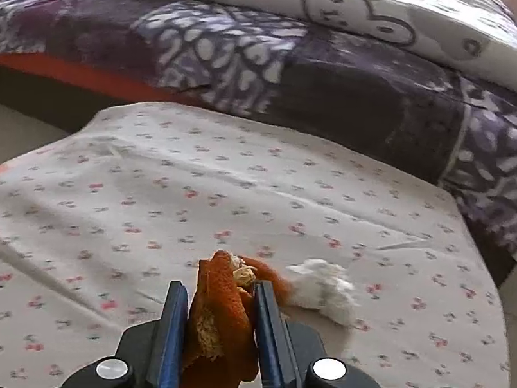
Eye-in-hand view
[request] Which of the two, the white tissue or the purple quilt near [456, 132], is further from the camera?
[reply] the purple quilt
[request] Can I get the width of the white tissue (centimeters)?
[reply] 4.1 centimeters
